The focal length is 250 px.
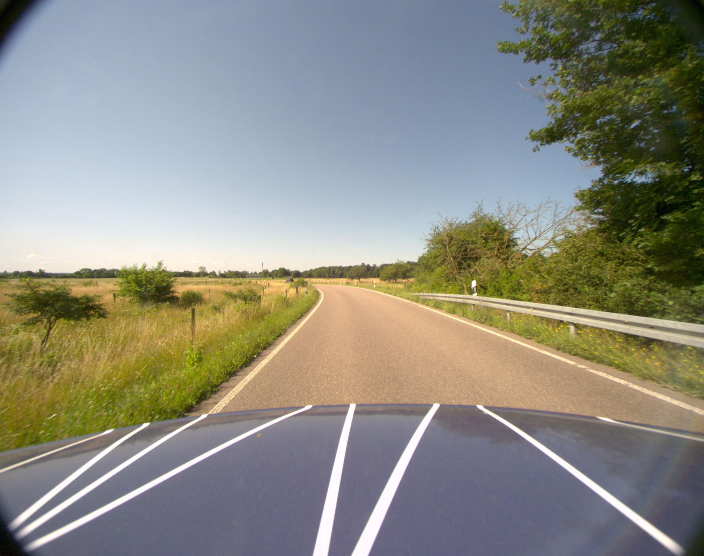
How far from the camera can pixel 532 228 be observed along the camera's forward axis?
11877 mm

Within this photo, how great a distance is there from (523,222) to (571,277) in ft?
19.6

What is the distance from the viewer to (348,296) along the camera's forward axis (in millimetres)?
21089

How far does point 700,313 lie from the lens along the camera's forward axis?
181 inches

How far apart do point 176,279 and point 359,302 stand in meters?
15.4

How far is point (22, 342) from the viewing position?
8.07m

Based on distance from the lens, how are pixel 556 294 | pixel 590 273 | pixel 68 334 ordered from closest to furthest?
1. pixel 590 273
2. pixel 556 294
3. pixel 68 334

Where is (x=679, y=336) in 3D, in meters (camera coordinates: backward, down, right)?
(-4.85, 1.09, 6.41)

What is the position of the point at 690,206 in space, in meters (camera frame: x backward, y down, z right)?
(-5.62, -1.68, 7.64)

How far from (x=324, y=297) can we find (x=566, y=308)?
16924 mm

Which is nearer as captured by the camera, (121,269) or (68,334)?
(68,334)

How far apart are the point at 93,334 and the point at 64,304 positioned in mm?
2866

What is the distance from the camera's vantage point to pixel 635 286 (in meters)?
5.64

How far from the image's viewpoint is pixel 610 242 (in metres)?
6.94

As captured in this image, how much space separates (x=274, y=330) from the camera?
7962 mm

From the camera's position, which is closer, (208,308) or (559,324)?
(559,324)

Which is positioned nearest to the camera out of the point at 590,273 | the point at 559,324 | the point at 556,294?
the point at 559,324

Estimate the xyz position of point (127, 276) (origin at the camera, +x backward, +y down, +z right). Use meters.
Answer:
(-17.98, -0.31, -16.42)

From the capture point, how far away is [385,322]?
894 cm

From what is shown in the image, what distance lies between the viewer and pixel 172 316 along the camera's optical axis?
14.4 metres

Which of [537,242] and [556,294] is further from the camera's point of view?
[537,242]

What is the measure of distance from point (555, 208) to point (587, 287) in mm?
5983

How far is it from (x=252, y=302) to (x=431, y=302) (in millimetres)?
9139
